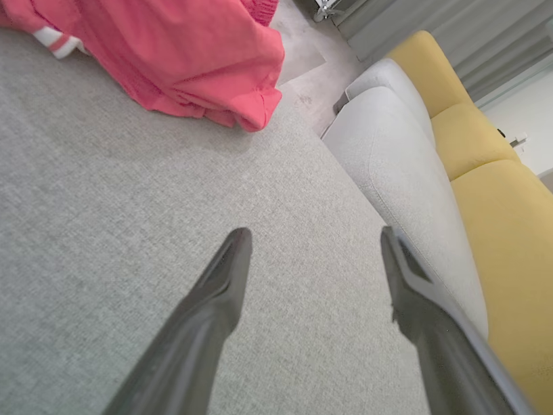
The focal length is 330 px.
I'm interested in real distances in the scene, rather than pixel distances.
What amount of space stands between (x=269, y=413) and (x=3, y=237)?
0.14 meters

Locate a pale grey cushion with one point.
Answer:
(402, 155)

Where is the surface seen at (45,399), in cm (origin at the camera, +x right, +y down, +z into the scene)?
(-8.0, 6.6, 11.9)

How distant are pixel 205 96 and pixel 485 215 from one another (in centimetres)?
131.2

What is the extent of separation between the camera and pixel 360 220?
1.195 ft

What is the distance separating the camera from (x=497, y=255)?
99.7 cm

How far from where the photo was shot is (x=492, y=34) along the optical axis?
2.94 m

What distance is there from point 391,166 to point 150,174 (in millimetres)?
629

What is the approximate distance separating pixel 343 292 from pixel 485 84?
3.82 meters

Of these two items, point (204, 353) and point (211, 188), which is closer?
point (204, 353)

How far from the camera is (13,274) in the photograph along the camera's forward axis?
5.07 inches

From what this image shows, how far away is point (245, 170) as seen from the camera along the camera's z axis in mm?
250

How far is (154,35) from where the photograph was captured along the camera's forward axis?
176 mm

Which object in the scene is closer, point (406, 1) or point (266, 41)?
point (266, 41)

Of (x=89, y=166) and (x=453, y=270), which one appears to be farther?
(x=453, y=270)

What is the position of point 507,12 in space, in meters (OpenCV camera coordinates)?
(2.149, -1.834, 2.824)

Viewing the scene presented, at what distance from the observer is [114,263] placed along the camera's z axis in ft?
0.51

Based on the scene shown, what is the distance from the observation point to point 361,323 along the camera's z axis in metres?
0.26
